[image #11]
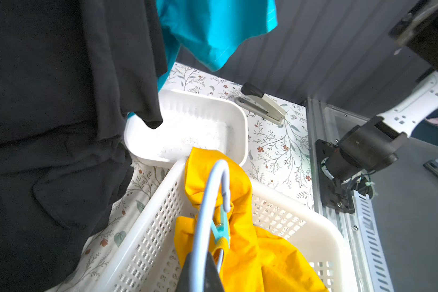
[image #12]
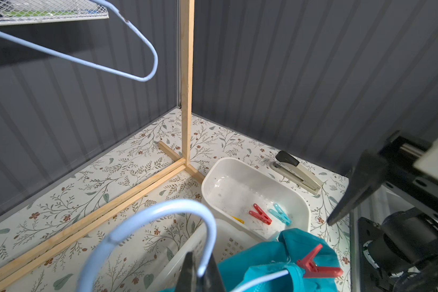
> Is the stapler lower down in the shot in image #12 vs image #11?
yes
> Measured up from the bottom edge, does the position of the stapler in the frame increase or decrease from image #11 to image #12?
decrease
